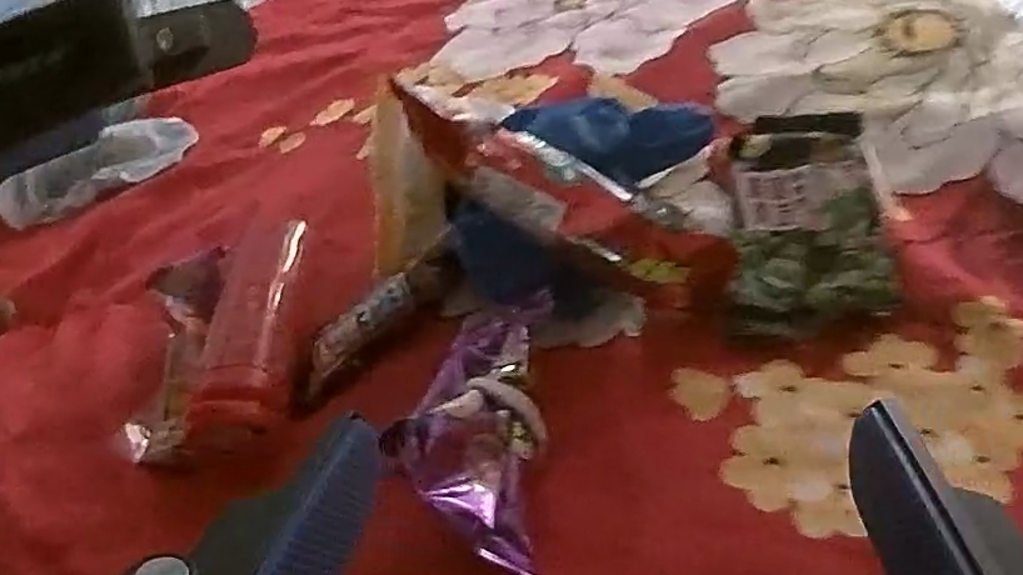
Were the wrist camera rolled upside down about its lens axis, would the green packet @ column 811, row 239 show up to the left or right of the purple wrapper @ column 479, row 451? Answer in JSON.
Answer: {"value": "left"}
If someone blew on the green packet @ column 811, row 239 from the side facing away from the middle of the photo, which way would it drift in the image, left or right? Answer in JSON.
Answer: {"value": "left"}
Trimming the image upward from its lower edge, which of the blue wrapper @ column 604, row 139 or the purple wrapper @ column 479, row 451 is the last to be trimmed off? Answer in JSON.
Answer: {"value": "the blue wrapper"}
